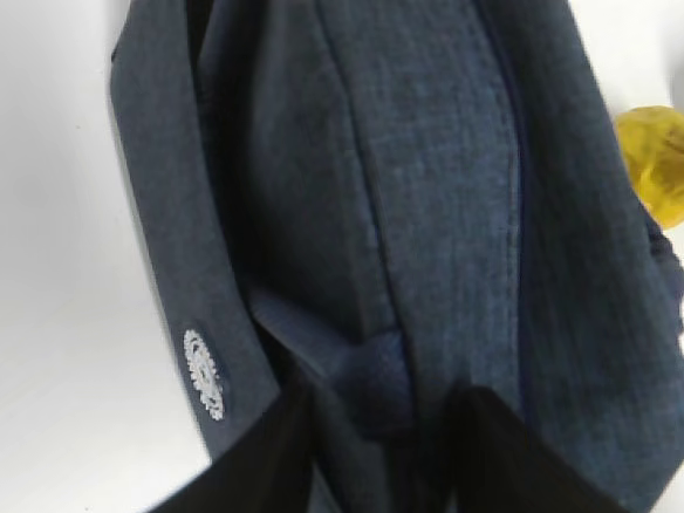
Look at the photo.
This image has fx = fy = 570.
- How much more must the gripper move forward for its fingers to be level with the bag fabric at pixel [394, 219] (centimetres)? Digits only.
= 0.7
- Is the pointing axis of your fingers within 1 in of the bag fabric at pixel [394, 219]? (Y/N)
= N
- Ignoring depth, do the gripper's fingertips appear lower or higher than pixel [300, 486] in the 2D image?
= higher
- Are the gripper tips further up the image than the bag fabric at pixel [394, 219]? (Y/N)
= N
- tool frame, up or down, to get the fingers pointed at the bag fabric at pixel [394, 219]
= up
